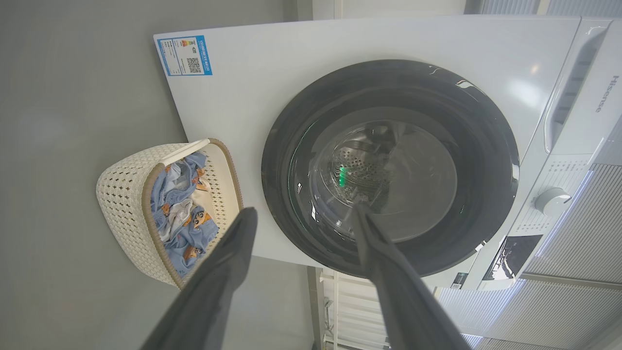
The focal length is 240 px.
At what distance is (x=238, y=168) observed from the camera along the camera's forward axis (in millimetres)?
569

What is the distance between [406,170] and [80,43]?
608 millimetres

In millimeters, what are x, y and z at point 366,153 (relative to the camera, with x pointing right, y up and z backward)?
(121, 30, -517)

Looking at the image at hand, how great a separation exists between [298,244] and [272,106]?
1.066 ft

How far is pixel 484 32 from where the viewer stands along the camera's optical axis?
327 mm

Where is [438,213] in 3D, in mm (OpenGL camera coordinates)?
(269, -95, -500)

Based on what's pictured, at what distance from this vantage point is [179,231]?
48.6 centimetres

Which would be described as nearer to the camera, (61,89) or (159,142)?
(61,89)

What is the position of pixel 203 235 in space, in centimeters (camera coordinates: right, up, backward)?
(-22.8, -14.5, -51.9)

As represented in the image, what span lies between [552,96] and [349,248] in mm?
460

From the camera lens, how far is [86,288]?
1.252ft

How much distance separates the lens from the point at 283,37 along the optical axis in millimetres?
400

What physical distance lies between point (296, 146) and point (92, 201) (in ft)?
1.175

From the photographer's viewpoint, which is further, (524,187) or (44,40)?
(524,187)

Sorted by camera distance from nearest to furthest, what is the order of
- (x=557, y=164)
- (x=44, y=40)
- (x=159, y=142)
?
1. (x=44, y=40)
2. (x=557, y=164)
3. (x=159, y=142)

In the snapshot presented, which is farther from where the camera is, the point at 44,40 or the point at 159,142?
the point at 159,142

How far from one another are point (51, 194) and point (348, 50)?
49.2 cm

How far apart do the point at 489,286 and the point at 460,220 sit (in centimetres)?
24.6

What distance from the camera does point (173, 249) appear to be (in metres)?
0.473

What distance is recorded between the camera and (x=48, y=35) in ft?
1.018

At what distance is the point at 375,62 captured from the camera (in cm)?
36.8

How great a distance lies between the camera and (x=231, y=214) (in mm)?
601

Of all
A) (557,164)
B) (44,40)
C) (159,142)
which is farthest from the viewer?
(159,142)
